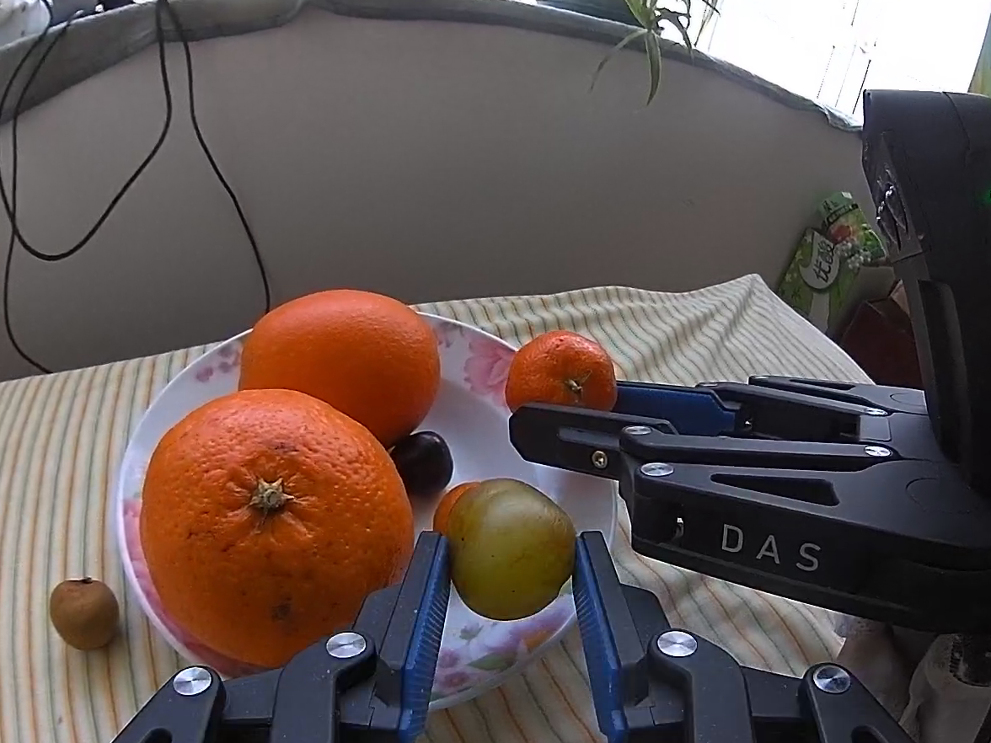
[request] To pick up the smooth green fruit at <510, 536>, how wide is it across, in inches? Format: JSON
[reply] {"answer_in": 1.1}
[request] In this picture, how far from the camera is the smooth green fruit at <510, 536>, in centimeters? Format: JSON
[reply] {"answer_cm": 10.9}
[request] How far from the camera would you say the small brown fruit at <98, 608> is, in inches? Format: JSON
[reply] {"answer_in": 4.7}
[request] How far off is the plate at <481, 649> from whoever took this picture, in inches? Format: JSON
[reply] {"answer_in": 5.3}
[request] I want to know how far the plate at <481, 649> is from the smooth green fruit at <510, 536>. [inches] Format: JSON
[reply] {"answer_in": 1.9}
